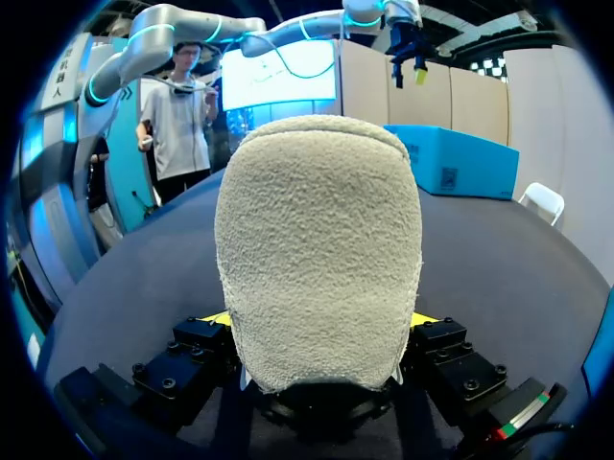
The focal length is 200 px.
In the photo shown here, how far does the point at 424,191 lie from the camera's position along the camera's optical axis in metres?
0.39

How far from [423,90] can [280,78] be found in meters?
1.58

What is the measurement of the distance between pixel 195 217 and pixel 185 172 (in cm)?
97.1

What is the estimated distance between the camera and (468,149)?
1.014ft

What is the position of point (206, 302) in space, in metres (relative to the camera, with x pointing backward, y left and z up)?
(-0.150, 0.100, -0.058)

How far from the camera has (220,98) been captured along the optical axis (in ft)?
4.54

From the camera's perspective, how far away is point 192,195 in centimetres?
46.0

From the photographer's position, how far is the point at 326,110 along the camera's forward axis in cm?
164.4

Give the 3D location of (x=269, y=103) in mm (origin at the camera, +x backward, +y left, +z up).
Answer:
(-1508, 471, 1205)

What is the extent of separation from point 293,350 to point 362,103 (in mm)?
2165

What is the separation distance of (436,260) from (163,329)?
268mm

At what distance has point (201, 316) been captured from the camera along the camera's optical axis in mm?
135

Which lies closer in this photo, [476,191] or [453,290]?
[453,290]

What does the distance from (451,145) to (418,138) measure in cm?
9.1

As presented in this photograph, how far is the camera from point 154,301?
143mm

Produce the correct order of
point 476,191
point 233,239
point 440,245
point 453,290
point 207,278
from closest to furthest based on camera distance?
point 233,239, point 453,290, point 207,278, point 440,245, point 476,191

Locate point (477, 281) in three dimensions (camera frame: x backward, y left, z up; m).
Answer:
(-0.152, -0.154, -0.045)

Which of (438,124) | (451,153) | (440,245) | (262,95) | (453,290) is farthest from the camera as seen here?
(438,124)

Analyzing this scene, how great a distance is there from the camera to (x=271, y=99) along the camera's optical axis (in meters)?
1.49

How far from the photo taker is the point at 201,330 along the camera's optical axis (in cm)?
6.7

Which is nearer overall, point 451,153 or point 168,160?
point 451,153

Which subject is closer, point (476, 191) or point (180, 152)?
point (476, 191)

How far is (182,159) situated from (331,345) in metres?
1.33
